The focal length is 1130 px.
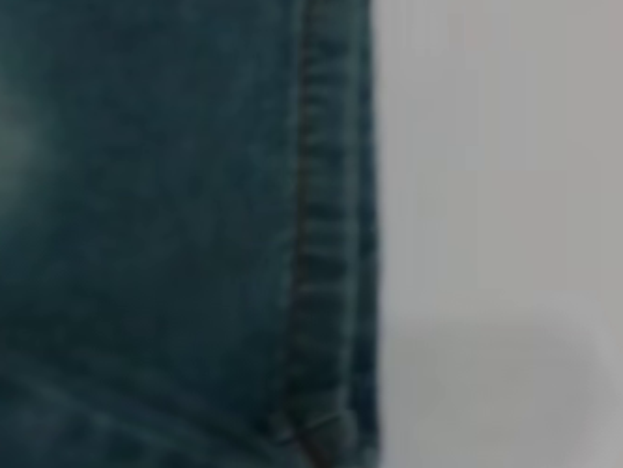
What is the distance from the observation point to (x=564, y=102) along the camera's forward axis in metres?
0.361

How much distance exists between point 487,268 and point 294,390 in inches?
2.92

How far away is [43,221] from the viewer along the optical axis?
283mm

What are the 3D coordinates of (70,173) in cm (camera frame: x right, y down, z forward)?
(-6.3, -1.6, 29.1)

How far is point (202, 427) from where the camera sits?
0.857 ft

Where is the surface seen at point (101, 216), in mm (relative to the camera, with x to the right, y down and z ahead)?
(-54, -5, 289)

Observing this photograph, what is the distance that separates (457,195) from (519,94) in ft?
0.148

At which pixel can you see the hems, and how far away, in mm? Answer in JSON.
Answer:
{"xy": [330, 186], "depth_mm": 312}

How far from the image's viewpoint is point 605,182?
35.2 cm

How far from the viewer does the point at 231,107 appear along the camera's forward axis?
0.315 m

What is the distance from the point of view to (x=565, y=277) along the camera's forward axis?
33.2 centimetres

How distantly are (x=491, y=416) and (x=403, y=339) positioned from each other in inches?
1.20

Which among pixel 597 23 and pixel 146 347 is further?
pixel 597 23

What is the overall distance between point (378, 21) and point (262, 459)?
153 mm

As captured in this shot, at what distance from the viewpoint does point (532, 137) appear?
35.1 centimetres

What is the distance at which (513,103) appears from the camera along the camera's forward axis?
355 mm
